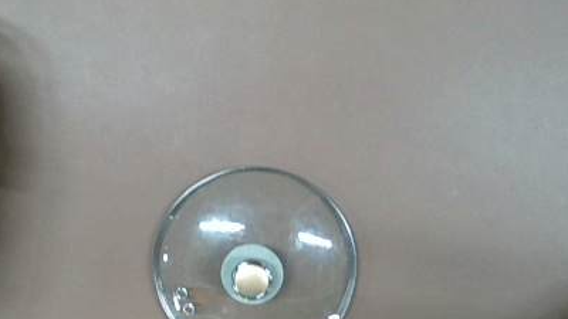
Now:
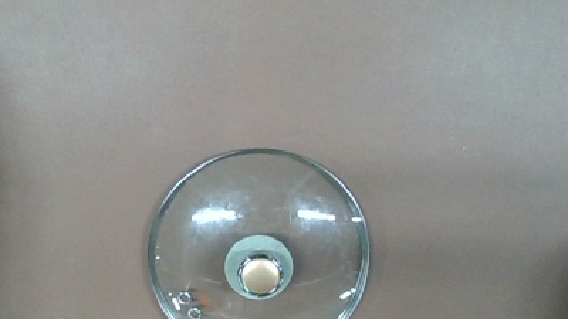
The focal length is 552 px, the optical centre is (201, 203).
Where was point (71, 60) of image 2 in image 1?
[112, 68]
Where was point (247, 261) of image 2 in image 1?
[241, 265]
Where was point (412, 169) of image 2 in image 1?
[404, 205]
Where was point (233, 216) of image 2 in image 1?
[235, 225]
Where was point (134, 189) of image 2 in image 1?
[150, 189]
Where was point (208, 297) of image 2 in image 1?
[203, 296]
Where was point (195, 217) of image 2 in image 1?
[201, 222]
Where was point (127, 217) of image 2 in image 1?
[141, 214]
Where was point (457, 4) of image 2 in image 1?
[462, 62]
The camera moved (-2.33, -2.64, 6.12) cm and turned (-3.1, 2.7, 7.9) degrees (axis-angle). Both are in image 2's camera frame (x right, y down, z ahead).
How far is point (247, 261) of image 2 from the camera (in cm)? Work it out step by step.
Same point in image 1: (241, 265)
Lens distortion: small
Without the rotation = (241, 265) rotated by (3.1, -2.7, -7.9) degrees = (221, 231)
Shift in y = 231 − 261 = -30 px
Pixels from centre = 231 − 203 = 28 px
Depth = (focal length × move down − pixels from centre × move ahead) ÷ shift = (552 × (-2.64) − 28 × 6.12) ÷ (-30) = (-1457.28 − 171.36) ÷ (-30) = -1628.64 ÷ (-30) = 54.3 cm
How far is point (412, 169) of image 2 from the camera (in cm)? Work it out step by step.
Same point in image 1: (404, 205)
Lens distortion: small
Without the rotation = (404, 205) rotated by (3.1, -2.7, -7.9) degrees = (372, 150)
Shift in x = 372 − 412 = -40 px
Pixels from centre = 372 − 201 = 171 px
Depth = (focal length × move right − pixels from centre × move ahead) ÷ shift = (552 × (-2.33) − 171 × 6.12) ÷ (-40) = (-1286.16 − 1046.52) ÷ (-40) = -2332.68 ÷ (-40) = 58.3 cm
